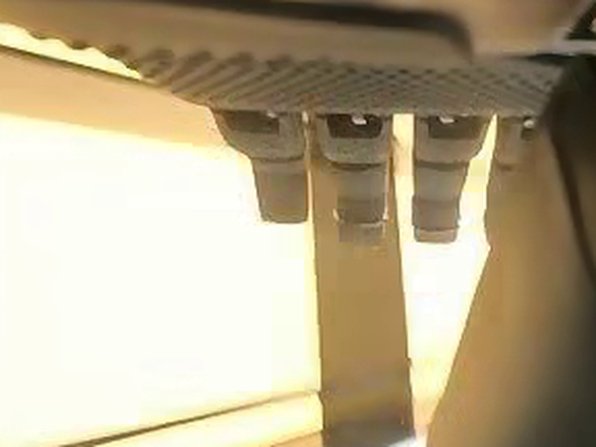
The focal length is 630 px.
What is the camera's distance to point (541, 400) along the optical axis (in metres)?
0.058

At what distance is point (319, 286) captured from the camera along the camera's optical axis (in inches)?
23.06

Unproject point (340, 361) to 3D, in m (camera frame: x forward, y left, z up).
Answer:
(0.584, -0.038, -0.130)

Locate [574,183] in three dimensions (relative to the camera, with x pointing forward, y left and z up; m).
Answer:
(0.055, -0.025, 0.004)

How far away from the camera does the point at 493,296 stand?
0.066 m

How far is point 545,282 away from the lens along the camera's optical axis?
0.188 ft

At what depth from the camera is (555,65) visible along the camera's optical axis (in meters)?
0.067

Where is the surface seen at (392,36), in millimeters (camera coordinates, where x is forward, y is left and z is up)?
(65, -10, 19)

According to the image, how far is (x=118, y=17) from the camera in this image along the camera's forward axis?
0.226 ft

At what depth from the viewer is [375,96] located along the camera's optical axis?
0.086m

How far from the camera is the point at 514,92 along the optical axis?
7.6 cm

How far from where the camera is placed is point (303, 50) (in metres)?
0.072
